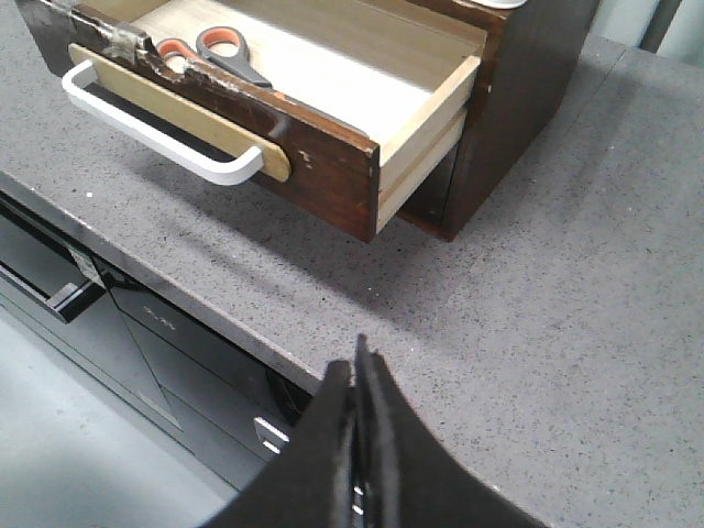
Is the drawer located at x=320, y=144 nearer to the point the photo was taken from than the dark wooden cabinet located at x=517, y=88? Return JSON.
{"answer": true}
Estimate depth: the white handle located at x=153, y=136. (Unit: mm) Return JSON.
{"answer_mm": 339}
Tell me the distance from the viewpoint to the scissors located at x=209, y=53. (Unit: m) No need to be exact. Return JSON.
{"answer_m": 0.43}
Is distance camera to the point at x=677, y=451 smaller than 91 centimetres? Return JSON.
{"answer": true}
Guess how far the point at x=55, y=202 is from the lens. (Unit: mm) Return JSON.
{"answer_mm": 508}
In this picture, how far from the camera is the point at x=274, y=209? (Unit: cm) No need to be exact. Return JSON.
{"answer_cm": 51}
